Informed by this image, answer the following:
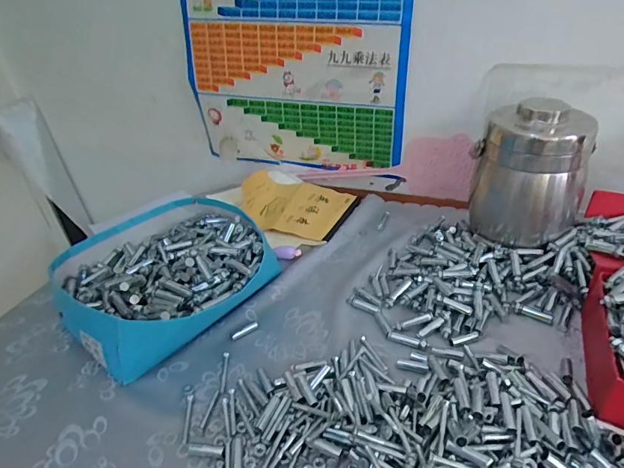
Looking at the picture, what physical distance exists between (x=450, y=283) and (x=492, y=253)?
94 millimetres

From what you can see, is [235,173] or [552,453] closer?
[552,453]

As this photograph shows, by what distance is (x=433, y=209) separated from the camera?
81.9cm

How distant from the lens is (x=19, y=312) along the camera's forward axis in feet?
2.12

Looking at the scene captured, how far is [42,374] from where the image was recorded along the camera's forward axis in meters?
0.55

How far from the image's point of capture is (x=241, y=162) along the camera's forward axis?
101.9 centimetres

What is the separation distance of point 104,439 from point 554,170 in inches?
26.36

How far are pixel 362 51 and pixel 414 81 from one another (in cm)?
11.2

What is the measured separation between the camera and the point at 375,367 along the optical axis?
1.672ft

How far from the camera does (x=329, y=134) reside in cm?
88.2

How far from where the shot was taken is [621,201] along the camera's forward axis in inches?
26.06

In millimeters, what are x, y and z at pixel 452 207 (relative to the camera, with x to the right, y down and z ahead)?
(279, -53, 816)

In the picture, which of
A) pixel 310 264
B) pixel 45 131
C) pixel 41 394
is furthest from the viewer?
pixel 45 131

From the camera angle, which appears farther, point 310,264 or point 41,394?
point 310,264

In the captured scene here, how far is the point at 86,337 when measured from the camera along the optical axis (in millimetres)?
544

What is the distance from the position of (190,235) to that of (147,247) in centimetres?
6.6

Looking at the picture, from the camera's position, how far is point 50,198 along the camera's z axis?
117.3 centimetres

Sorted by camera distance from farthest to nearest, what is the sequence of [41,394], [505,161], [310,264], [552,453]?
[310,264] > [505,161] > [41,394] > [552,453]

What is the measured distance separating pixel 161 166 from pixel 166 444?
119.9 centimetres

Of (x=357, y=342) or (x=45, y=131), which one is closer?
(x=357, y=342)

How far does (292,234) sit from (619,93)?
0.60 m

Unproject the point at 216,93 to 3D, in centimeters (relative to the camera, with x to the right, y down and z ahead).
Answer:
(-20.8, -30.8, 92.0)

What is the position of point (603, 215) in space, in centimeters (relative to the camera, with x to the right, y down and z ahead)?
(47.2, -3.0, 65.5)
